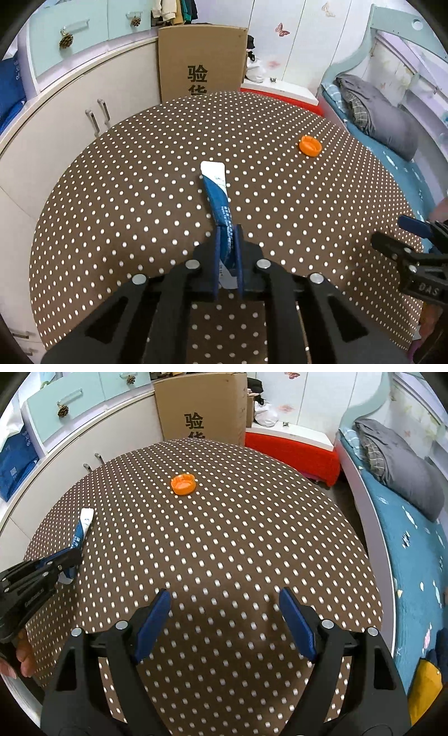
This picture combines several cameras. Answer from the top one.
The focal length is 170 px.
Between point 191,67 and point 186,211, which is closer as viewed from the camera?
point 186,211

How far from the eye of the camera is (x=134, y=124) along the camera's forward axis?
0.206m

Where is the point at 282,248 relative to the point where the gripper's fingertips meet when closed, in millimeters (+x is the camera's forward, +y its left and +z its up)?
(0, -47, -16)

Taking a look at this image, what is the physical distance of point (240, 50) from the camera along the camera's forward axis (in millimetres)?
631

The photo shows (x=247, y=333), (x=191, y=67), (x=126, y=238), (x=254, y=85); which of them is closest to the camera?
(x=247, y=333)

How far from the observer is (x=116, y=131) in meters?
0.198

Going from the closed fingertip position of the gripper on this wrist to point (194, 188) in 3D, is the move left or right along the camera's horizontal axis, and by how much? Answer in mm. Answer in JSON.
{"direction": "left", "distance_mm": 28}

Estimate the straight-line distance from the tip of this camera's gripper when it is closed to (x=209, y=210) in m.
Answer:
0.025

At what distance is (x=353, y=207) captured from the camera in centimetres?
16.3

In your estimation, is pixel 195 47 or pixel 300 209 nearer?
pixel 300 209

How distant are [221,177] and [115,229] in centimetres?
10.3

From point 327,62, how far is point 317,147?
1584 millimetres

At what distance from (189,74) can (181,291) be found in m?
0.942

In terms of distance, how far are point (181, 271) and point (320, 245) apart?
0.416 feet

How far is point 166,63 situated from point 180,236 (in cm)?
91.7

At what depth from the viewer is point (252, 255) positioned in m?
0.082

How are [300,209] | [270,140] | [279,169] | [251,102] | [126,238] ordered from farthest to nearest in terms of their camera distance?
[251,102], [270,140], [279,169], [300,209], [126,238]

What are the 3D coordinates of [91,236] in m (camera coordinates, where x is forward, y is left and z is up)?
(0.115, 0.120, -0.044)

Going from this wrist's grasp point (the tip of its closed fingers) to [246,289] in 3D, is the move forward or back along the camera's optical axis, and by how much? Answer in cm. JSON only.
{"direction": "back", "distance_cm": 7.0}

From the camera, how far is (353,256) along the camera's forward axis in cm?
12.8

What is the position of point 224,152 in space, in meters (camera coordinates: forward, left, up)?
(0.188, 0.001, 0.038)

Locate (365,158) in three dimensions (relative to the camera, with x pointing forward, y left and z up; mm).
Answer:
(226, -246, 50)

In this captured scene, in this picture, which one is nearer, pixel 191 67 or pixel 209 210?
pixel 209 210

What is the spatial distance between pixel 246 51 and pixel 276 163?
77.4 cm

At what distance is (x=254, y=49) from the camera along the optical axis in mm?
1097

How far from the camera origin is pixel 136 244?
11.9 cm

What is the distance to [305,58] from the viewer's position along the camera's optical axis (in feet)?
3.542
